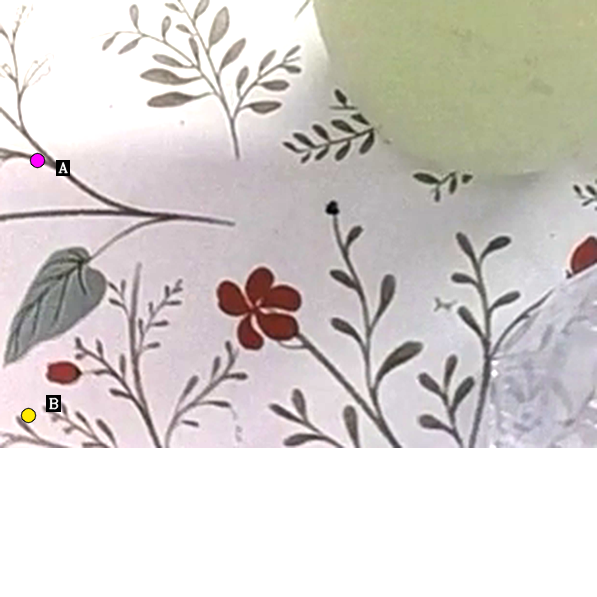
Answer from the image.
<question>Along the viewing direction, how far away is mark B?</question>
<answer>145mm from the camera.</answer>
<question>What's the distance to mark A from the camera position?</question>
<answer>156mm.</answer>
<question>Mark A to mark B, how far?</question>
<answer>Straight line: 61mm.</answer>
